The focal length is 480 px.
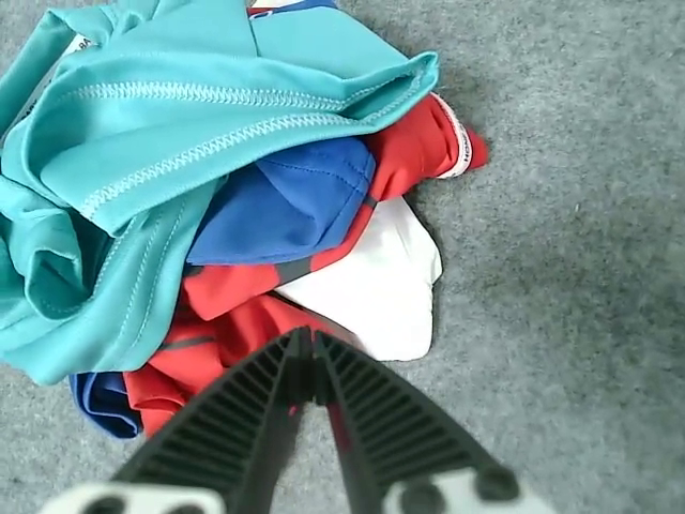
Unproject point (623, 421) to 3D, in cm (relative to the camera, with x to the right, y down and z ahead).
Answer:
(12.8, 7.3, 21.8)

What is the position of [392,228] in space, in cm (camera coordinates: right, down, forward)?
(2.6, -1.5, 23.8)

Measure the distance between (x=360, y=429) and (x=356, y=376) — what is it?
0.71 inches

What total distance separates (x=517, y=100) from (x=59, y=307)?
0.237 m

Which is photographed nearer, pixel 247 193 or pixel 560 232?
pixel 247 193

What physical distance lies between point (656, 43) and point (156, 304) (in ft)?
0.882

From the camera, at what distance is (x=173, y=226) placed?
0.188 m

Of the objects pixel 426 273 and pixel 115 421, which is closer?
pixel 426 273

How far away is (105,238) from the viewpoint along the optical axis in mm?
212

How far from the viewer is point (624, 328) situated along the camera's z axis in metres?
0.225

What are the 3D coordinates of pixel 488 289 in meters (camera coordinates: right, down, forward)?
(0.074, 0.016, 0.243)

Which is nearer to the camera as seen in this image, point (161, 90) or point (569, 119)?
point (161, 90)

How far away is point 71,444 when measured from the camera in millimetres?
289

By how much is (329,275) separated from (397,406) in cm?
13.3

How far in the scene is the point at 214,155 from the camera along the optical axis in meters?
0.169

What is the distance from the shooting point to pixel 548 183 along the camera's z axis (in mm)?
244

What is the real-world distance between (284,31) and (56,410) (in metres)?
0.258

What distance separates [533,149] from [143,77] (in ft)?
0.611

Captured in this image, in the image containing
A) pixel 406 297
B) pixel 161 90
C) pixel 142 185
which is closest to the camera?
pixel 142 185

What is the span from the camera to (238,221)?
19.8 cm

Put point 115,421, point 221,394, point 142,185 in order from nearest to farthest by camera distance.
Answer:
point 221,394
point 142,185
point 115,421

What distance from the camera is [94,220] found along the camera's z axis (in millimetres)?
170

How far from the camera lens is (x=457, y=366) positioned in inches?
9.46
